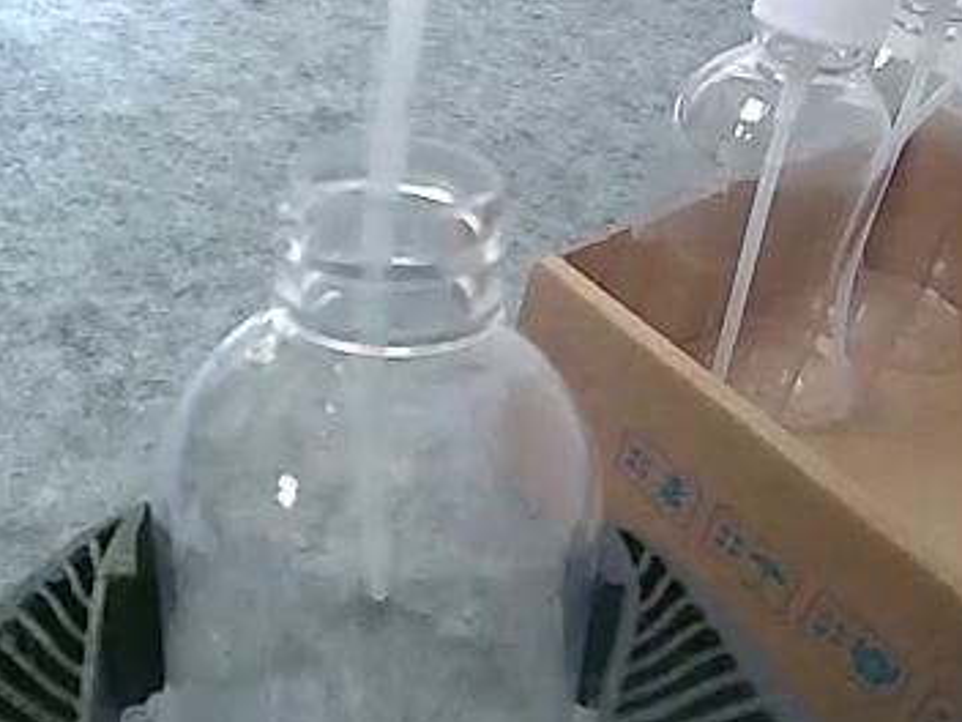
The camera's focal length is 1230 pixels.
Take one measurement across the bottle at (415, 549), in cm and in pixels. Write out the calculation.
Physical span ≈ 4.3 cm
Endpoints: (168, 549), (597, 549)
Span in the image = 597 − 168 = 429 px
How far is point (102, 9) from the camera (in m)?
0.45
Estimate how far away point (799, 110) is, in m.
0.23
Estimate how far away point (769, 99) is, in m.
0.23
